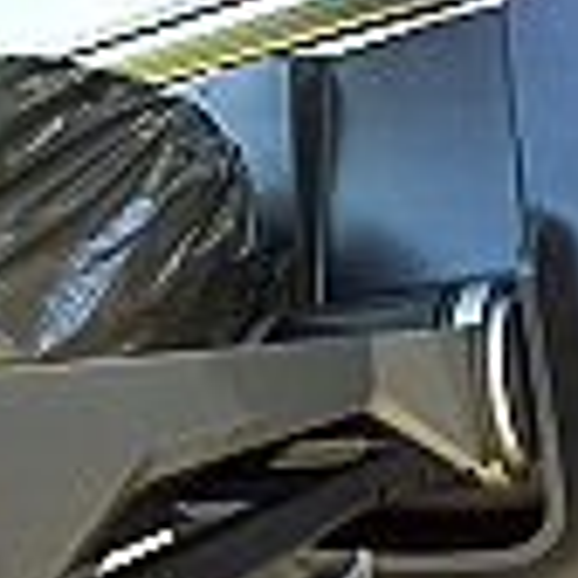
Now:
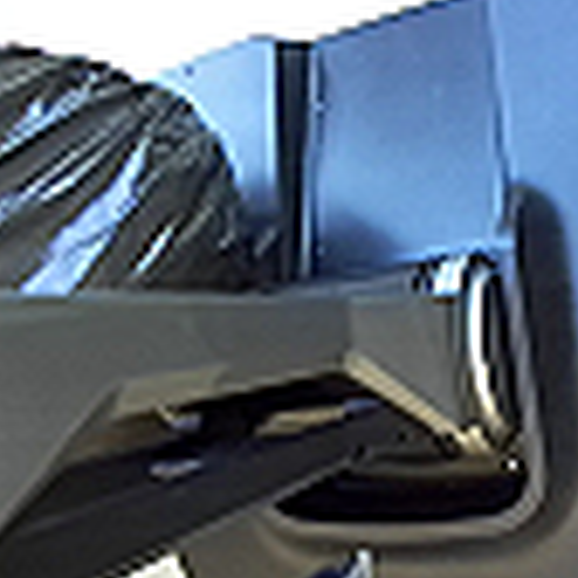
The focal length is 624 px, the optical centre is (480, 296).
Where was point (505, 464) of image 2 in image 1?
[527, 496]
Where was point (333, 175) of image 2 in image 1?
[349, 195]
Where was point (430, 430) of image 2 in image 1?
[450, 465]
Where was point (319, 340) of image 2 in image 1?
[344, 384]
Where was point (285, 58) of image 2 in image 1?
[299, 78]
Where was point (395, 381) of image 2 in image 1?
[419, 422]
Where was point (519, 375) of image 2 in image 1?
[540, 407]
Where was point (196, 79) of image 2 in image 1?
[213, 98]
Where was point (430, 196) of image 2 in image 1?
[446, 217]
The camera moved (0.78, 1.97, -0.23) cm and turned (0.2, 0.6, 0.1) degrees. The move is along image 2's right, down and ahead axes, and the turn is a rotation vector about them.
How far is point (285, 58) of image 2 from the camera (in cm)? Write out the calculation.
In image 1: (299, 78)
Lens distortion: small
Corrected for the turn = (299, 78) rotated by (-0.2, -0.6, -0.1) degrees = (292, 80)
Parallax in y = 80 - 58 = 22 px
Pixels from centre = 80 - 296 = -216 px
Depth = (focal length * move down - pixels from centre * move ahead) / parallax = (624 * 1.97 - (-216) * (-0.23)) / 22 = (1229.28 - 49.68) / 22 = 1179.6 / 22 = 53.6 cm
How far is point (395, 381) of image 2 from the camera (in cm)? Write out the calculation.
In image 1: (419, 422)
Lens distortion: small
Corrected for the turn = (419, 422) rotated by (-0.2, -0.6, -0.1) degrees = (413, 425)
Parallax in y = 425 - 381 = 44 px
Pixels from centre = 425 - 296 = 129 px
Depth = (focal length * move down - pixels from centre * move ahead) / parallax = (624 * 1.97 - 129 * (-0.23)) / 44 = (1229.28 - (-29.67)) / 44 = 1258.95 / 44 = 28.6 cm
